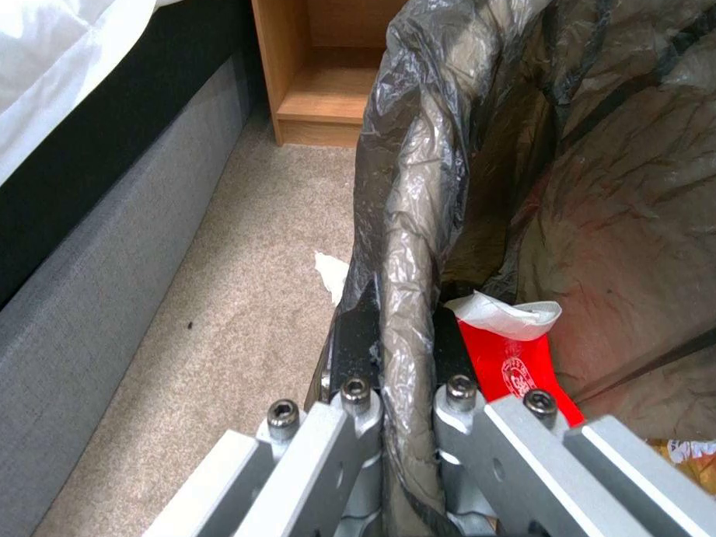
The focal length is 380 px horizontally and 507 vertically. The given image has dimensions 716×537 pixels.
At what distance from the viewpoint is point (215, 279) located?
2.423ft

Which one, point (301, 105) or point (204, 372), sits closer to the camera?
point (204, 372)

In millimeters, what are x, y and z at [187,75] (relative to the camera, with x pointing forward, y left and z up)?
(723, 324, 275)

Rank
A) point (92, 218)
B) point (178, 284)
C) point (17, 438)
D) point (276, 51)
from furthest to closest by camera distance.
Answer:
point (276, 51) → point (178, 284) → point (92, 218) → point (17, 438)

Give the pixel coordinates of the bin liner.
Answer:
[406,222]

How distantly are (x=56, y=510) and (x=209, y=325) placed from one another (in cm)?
28.1

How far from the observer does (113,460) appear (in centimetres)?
55.8

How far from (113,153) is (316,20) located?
735 millimetres

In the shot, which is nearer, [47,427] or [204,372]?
[47,427]

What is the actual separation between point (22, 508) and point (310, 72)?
91.0 centimetres

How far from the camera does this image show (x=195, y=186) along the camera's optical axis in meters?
0.799

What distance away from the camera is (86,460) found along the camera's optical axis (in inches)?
22.00

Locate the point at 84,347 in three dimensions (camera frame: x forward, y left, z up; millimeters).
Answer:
(546, 395, -86)

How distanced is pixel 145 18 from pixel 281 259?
1.225 feet

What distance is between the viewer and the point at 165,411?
0.597 metres

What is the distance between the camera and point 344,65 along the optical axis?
106.9cm

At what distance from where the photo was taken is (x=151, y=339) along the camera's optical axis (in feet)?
2.198

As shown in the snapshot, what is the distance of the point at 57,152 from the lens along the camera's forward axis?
481 mm
